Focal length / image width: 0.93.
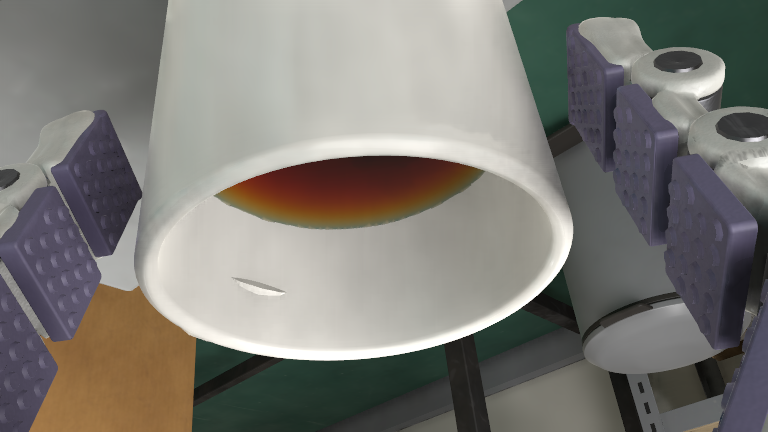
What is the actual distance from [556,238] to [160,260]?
72 mm

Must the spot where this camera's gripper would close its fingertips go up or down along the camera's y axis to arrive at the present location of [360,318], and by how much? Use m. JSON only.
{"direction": "down", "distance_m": 0.041}

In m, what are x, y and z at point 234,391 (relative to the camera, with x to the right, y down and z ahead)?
(-0.437, 0.513, 2.090)

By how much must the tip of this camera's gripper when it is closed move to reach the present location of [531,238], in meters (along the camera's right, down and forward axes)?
(0.039, 0.022, -0.003)

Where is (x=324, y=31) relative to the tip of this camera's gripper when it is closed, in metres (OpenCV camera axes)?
(-0.001, -0.012, -0.035)

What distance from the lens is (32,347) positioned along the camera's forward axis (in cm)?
11.3

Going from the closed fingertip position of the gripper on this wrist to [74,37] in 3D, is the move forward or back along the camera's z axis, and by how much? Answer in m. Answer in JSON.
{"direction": "forward", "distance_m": 0.052}

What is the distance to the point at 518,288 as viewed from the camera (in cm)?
14.9

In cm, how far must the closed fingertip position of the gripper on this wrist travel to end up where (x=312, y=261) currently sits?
4.0

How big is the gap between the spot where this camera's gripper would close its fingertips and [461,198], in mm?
38

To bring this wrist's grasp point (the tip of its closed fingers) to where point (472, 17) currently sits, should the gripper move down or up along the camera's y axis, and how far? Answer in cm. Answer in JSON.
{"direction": "up", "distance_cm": 1.8}

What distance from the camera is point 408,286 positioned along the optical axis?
0.559 feet

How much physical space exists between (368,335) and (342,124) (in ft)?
0.248

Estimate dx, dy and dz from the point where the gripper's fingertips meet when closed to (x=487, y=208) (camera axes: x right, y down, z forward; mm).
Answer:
(32, 16, 15)

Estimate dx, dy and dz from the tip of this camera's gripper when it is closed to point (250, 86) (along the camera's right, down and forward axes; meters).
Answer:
(-0.012, -0.003, -0.038)

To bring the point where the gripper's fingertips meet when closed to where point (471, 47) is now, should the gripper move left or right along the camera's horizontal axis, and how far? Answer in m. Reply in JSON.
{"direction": "right", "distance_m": 0.023}

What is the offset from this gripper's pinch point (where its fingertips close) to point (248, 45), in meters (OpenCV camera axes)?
(-0.013, -0.010, -0.032)

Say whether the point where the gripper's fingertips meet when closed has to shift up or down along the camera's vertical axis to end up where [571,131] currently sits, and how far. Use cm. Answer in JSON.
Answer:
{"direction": "up", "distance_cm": 11.9}

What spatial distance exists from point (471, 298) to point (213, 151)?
0.246ft

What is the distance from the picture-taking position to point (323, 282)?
172mm
